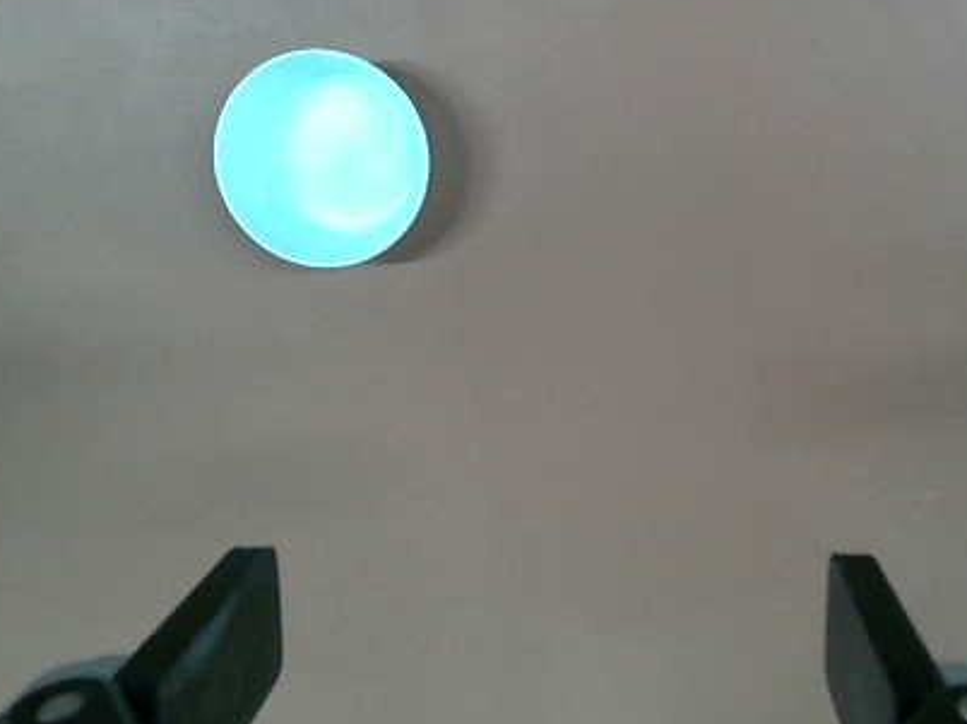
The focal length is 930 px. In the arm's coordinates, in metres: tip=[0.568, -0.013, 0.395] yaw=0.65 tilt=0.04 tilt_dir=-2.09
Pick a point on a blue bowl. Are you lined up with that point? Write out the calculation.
Blue bowl: pixel (321, 157)
Spot straight below the gripper: (622, 248)
Error right in the image ≈ -0.177 m
Error up in the image ≈ 0.057 m
Image right, in the arm's axes = (cos(yaw), sin(yaw)) = (cos(0.65), sin(0.65)) = (0.796, 0.605)
Image up, in the arm's axes = (-sin(yaw), cos(yaw)) = (-0.605, 0.796)
Move = error right * image right + error up * image up = -0.177 * (0.796, 0.605) + 0.057 * (-0.605, 0.796) = (-0.175, -0.062) m
New position = tip + move = (0.568, -0.013) + (-0.175, -0.062) = (0.393, -0.075) m
Distance to move = sqrt((-0.175)^2 + (-0.062)^2) = 0.186 m
Lined up (within 0.02 m)? 0.186 >= 0.02, so no
